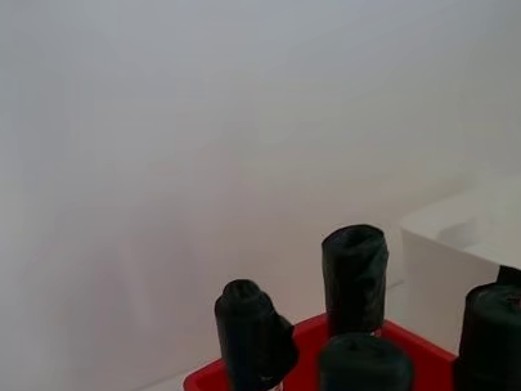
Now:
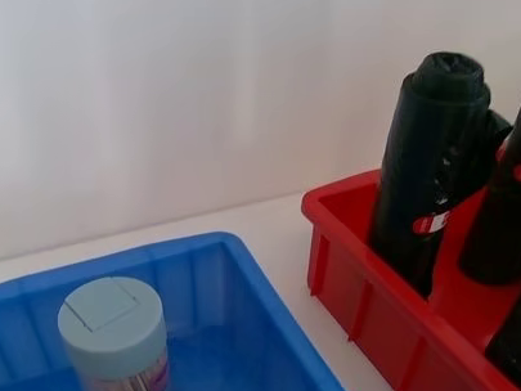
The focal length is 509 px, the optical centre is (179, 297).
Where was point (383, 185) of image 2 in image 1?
[227, 374]
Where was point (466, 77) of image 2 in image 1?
[250, 300]
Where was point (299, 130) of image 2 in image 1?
[190, 317]
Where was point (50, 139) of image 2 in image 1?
out of view
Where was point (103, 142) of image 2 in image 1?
[27, 355]
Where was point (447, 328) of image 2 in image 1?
out of view
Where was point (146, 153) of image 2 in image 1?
[64, 357]
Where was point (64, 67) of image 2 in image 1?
out of view
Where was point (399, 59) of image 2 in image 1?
[258, 252]
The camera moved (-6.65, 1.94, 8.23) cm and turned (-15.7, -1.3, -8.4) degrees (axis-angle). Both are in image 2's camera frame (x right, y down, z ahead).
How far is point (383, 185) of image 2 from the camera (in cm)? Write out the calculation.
In image 1: (227, 374)
Lens distortion: small
Without the rotation = (227, 374) rotated by (15.7, 1.3, 8.4) degrees = (237, 241)
Shift in x = 237 - 383 = -146 px
Pixels from centre = 237 - 179 = 58 px
Depth = (focal length × move right - pixels from centre × move ahead) / shift = (509 × (-6.65) - 58 × 8.23) / (-146) = (-3384.85 - 477.34) / (-146) = -3862.19 / (-146) = 26.5 cm
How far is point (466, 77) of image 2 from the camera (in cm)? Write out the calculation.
In image 1: (250, 300)
Lens distortion: small
Without the rotation = (250, 300) rotated by (15.7, 1.3, 8.4) degrees = (274, 169)
Shift in x = 274 - 466 = -192 px
Pixels from centre = 274 - 179 = 95 px
Depth = (focal length × move right - pixels from centre × move ahead) / shift = (509 × (-6.65) - 95 × 8.23) / (-192) = (-3384.85 - 781.85) / (-192) = -4166.7 / (-192) = 21.7 cm
